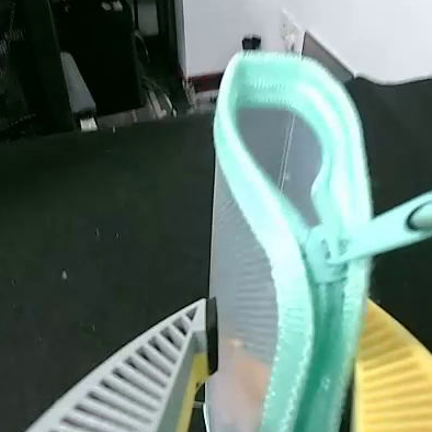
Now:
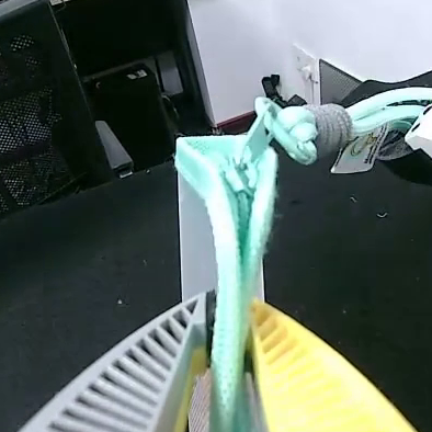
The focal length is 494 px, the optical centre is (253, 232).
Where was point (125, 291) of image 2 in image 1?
[72, 262]
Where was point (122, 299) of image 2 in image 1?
[67, 272]
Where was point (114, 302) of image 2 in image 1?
[58, 273]
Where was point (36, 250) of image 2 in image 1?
out of view
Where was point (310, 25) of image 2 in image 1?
out of view
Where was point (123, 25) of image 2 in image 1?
out of view
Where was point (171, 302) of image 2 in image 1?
[123, 284]
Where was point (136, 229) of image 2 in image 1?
[93, 193]
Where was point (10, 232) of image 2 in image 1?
out of view
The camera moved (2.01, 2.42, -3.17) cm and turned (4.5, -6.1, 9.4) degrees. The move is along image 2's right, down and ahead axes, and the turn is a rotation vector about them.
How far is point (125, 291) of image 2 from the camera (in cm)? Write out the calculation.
In image 1: (72, 262)
Lens distortion: small
Corrected for the turn = (72, 262) rotated by (-4.5, 6.1, -9.4) degrees = (138, 324)
Shift in y = 324 − 291 = 33 px
Pixels from centre = 324 − 232 = 92 px
Depth = (focal length × move down − pixels from centre × move ahead) / shift = (494 × 2.42 − 92 × (-3.17)) / 33 = (1195.48 − (-291.64)) / 33 = 1487.12 / 33 = 45.1 cm
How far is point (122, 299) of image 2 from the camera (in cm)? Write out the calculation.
In image 1: (67, 272)
Lens distortion: small
Corrected for the turn = (67, 272) rotated by (-4.5, 6.1, -9.4) degrees = (135, 334)
Shift in y = 334 − 299 = 35 px
Pixels from centre = 334 − 232 = 102 px
Depth = (focal length × move down − pixels from centre × move ahead) / shift = (494 × 2.42 − 102 × (-3.17)) / 35 = (1195.48 − (-323.34)) / 35 = 1518.82 / 35 = 43.4 cm
